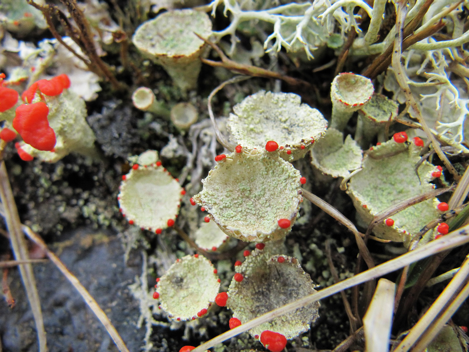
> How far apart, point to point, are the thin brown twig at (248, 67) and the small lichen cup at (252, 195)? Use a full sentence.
The distance separating the thin brown twig at (248, 67) and the small lichen cup at (252, 195) is roughly 1.3 centimeters.
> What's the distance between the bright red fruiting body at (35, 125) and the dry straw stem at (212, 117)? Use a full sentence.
The Euclidean distance from the bright red fruiting body at (35, 125) to the dry straw stem at (212, 117) measures 1.4 centimeters.
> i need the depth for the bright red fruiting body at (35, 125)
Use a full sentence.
The distance between the lens and the bright red fruiting body at (35, 125) is 2.8 centimeters.
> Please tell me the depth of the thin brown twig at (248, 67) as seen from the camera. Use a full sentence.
The photo places the thin brown twig at (248, 67) at a depth of 3.4 centimeters.
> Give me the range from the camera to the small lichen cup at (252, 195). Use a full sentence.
The camera is separated from the small lichen cup at (252, 195) by 2.8 centimeters.
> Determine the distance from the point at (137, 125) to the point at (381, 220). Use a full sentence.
The point at (137, 125) and the point at (381, 220) are 2.4 centimeters apart.
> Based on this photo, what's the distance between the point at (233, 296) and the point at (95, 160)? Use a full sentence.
The point at (95, 160) lies at a distance from the point at (233, 296) of about 2.0 centimeters.
